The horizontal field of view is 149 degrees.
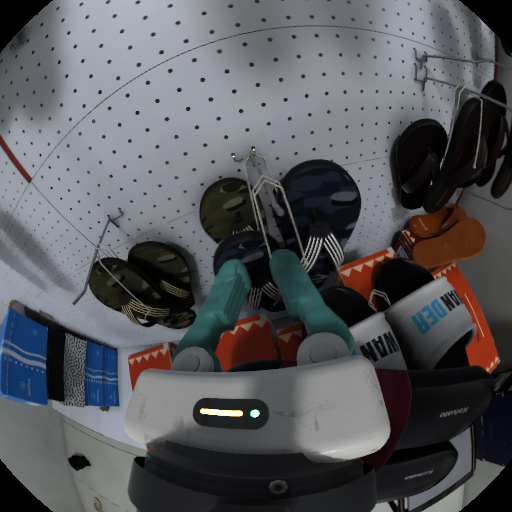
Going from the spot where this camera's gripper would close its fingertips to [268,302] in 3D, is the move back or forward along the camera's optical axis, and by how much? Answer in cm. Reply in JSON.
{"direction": "forward", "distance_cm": 22.0}

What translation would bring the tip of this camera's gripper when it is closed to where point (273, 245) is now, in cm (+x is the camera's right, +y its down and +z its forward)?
(1.7, -2.0, 9.3)

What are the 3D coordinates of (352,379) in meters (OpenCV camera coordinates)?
(0.022, 0.028, 0.035)

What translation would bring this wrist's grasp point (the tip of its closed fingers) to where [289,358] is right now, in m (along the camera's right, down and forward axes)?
(0.040, 0.122, 0.102)

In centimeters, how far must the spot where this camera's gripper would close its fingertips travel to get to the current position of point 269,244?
9.3

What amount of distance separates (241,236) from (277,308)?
222mm

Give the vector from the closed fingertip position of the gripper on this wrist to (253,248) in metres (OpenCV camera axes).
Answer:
(-0.005, -0.017, 0.091)

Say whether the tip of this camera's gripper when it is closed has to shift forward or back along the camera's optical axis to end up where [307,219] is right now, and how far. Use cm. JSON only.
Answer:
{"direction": "forward", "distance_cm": 7.2}

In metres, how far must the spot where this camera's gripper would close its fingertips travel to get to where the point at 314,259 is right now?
0.098

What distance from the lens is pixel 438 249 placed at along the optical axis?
0.298 metres

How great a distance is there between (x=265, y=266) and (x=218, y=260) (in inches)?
2.43

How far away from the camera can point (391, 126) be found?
198mm

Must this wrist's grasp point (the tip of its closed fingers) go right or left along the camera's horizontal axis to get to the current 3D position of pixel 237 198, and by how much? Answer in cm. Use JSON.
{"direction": "left", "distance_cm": 2.7}

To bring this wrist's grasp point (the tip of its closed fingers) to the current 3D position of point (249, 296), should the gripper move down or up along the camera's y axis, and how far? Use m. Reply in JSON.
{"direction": "down", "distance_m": 0.044}

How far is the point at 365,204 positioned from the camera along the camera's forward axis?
32.6cm

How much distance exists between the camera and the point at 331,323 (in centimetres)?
6.8

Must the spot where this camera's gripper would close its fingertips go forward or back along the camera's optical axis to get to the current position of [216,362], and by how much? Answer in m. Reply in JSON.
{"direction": "back", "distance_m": 0.050}

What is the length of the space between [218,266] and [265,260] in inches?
2.22

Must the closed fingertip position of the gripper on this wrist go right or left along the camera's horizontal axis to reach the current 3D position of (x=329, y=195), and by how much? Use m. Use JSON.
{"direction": "right", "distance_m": 0.067}

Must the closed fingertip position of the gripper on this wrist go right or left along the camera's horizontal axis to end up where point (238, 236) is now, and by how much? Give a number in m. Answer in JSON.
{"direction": "left", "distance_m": 0.021}
